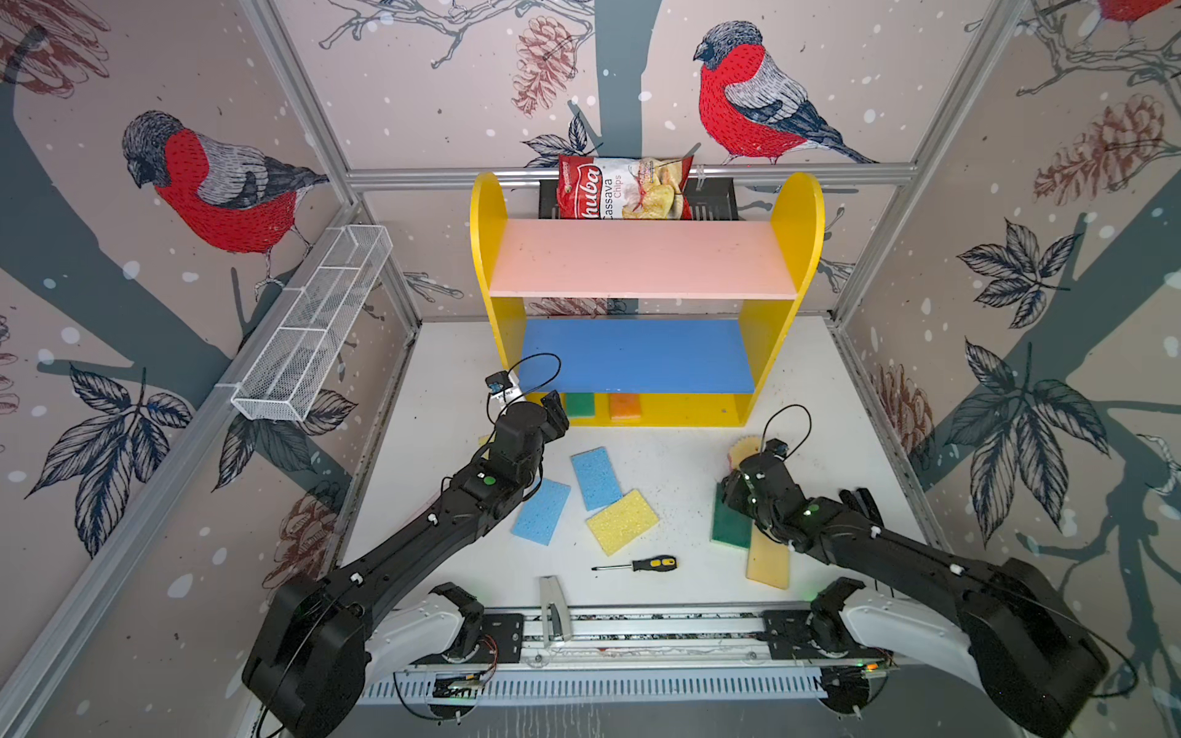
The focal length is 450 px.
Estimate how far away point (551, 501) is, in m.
0.89
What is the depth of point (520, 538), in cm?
85.6
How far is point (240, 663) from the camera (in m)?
0.69
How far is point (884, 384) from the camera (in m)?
1.09
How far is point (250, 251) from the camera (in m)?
0.73
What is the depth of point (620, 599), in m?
0.78
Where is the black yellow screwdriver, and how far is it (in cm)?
(658, 563), 81.0 cm
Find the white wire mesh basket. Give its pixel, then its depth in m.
(289, 373), 0.721 m
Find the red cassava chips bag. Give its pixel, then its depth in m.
(590, 188), 0.884 m
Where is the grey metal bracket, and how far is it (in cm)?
(551, 591), 77.7 cm
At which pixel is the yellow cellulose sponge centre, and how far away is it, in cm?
(624, 519), 87.0 cm
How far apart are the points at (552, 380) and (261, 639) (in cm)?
38.8
